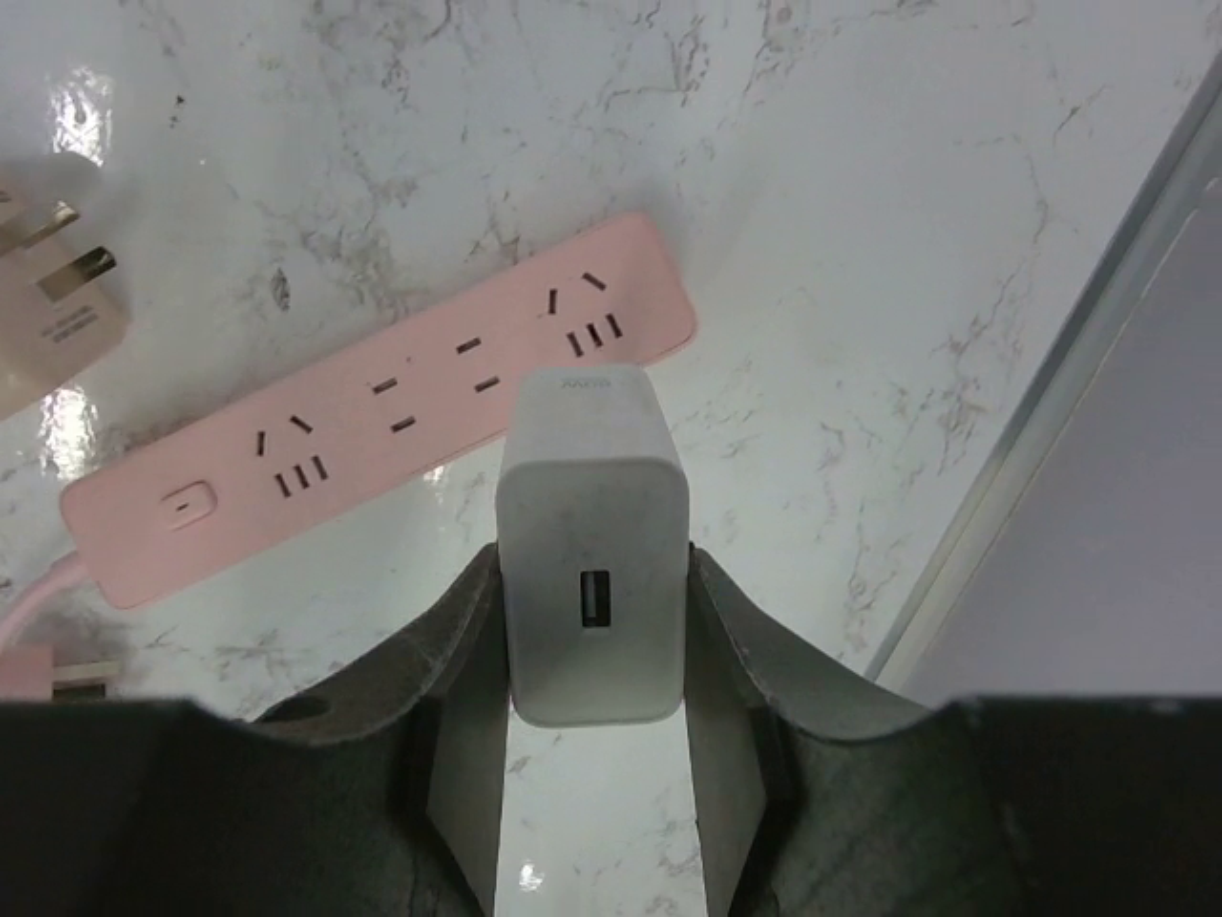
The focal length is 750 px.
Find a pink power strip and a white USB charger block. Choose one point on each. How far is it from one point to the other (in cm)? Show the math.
Pink power strip: pixel (382, 440), depth: about 23.2 cm
White USB charger block: pixel (592, 478), depth: about 12.1 cm
Offset in the image plane: about 6.8 cm
Depth offset = 23.2 - 12.1 = 11.1 cm
Total distance = sqrt(offset in the image plane^2 + depth offset^2) = sqrt(6.8^2 + 11.1^2) = 13.0 cm
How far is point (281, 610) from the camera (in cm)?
28.4
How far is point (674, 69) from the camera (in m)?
0.226
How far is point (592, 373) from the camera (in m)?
0.159
